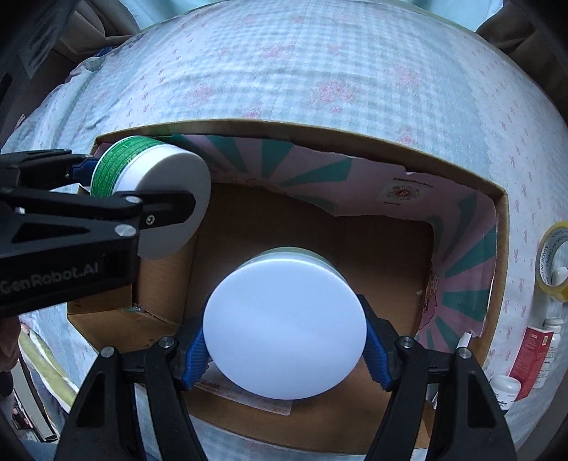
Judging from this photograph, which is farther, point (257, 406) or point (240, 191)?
point (240, 191)

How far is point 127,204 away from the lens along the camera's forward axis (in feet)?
0.205

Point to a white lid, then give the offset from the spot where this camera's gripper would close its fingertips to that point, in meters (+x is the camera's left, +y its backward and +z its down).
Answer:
(284,326), offset (0.001, 0.052, -0.005)

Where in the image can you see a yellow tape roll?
(554, 262)

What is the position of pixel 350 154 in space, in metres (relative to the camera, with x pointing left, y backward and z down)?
(-0.032, -0.095, -0.042)

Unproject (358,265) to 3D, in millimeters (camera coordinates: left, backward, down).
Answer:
(-61, -171, 19)

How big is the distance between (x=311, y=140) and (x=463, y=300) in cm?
13.0

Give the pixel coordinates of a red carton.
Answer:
(533, 358)

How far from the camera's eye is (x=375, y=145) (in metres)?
0.086

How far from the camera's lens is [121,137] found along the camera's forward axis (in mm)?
117

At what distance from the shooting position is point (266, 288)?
0.078 meters

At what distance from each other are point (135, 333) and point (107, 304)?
0.055 m

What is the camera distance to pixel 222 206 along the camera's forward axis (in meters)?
0.193

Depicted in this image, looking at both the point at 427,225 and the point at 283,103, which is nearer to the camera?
the point at 427,225

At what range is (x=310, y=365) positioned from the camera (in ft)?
0.253

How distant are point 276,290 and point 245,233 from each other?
0.386 ft

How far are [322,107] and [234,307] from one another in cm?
20.3

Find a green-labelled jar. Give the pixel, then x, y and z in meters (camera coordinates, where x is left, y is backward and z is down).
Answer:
[117, 167], at (0.085, -0.082, -0.039)

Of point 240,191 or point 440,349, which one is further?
point 240,191

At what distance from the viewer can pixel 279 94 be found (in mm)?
197

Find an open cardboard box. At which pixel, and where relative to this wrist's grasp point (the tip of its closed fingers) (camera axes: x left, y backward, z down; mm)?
(320,137), offset (-16, 37, -86)

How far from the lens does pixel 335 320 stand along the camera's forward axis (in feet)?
0.253
